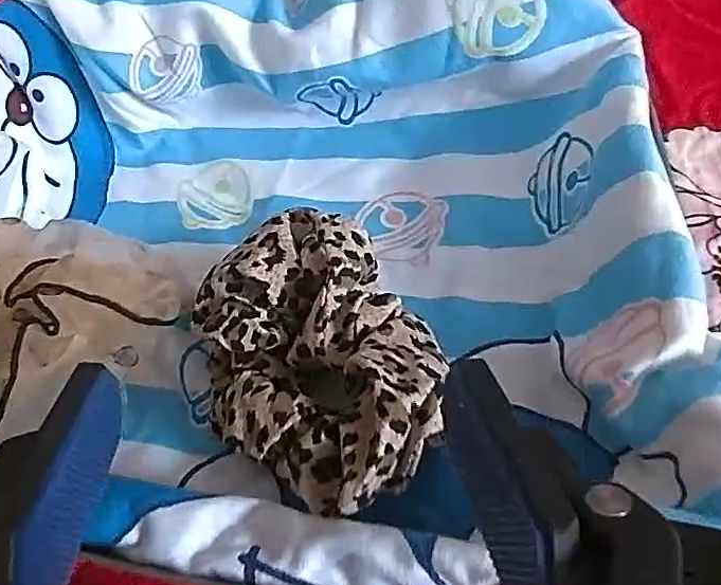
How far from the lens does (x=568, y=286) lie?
0.700 ft

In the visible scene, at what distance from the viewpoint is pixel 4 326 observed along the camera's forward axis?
18.9 cm

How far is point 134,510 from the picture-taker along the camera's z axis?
0.548 ft

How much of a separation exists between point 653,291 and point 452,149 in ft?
0.39

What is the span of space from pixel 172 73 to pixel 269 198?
7.4cm

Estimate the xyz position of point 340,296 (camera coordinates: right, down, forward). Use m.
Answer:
(-0.006, 0.001, 0.192)

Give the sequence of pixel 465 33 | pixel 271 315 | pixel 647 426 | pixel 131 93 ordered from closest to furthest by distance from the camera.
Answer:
pixel 647 426 → pixel 271 315 → pixel 465 33 → pixel 131 93

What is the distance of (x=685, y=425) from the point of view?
13.6 cm

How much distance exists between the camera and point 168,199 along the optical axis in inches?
10.83

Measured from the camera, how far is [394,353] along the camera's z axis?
178mm

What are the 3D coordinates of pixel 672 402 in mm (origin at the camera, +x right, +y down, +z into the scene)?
(75, 28, 143)

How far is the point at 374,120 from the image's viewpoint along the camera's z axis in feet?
0.88

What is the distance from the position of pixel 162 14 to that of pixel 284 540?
0.718ft

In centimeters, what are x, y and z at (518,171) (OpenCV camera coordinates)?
(6.3, -4.6, 25.0)

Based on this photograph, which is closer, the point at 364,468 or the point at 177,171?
the point at 364,468

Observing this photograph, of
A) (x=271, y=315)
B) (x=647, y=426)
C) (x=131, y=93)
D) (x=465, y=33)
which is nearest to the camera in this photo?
(x=647, y=426)

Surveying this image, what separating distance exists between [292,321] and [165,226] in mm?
96

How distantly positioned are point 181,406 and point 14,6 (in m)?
0.20

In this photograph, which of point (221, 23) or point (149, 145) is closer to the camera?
point (221, 23)

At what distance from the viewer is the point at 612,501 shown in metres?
0.08

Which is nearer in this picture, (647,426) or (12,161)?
(647,426)

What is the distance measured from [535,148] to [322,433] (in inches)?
5.69

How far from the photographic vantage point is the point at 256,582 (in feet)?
0.51
